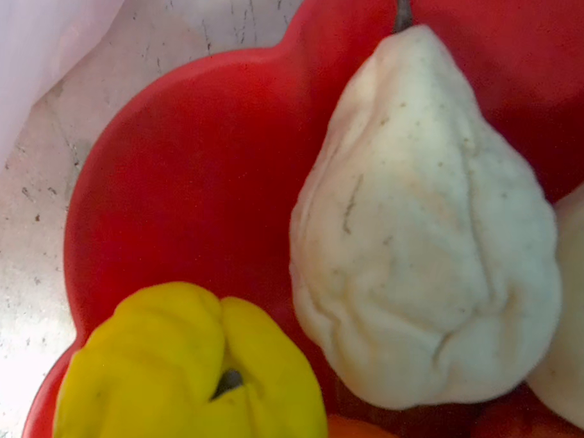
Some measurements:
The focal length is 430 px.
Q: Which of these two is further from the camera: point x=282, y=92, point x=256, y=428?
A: point x=282, y=92
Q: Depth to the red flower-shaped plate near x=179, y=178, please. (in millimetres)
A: 122
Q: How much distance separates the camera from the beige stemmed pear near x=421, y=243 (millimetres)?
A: 105
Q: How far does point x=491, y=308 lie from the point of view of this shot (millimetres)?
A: 108
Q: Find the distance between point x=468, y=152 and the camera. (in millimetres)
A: 110
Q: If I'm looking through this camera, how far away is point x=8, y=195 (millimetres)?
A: 149
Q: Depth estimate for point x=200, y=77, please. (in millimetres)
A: 109
